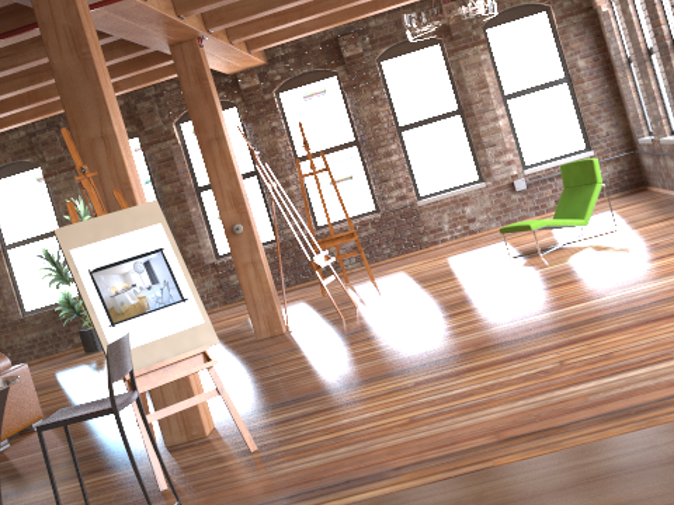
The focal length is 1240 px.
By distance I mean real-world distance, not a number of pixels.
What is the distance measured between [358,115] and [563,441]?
466 inches

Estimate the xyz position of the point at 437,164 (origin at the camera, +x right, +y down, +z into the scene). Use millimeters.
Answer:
(1373, -1210, 17184)

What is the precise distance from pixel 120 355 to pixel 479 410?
2.06 m

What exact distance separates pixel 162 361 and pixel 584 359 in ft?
7.87

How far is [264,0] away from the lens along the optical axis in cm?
1218

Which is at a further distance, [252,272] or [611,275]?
[252,272]

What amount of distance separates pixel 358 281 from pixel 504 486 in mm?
12513

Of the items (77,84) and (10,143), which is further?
(10,143)

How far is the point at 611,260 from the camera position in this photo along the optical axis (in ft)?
35.7

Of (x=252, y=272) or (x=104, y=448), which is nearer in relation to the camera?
(x=104, y=448)

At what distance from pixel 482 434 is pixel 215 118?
22.6 feet

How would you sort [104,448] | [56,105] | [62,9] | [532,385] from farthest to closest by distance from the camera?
[56,105]
[104,448]
[62,9]
[532,385]

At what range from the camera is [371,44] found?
16.9m

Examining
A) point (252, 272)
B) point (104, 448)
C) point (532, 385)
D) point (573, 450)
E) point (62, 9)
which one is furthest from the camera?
point (252, 272)

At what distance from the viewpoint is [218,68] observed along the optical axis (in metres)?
15.6

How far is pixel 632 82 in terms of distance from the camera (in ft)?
53.2

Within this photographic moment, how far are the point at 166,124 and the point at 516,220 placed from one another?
196 inches

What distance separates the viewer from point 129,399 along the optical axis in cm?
559

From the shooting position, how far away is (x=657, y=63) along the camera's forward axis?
13.7 m

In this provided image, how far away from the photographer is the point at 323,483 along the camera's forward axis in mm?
6023

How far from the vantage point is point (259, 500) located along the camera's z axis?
605 cm

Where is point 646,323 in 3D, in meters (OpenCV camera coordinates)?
(1.87, 0.43, 7.67)

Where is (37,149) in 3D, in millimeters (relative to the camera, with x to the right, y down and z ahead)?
(-4242, -1460, 17368)
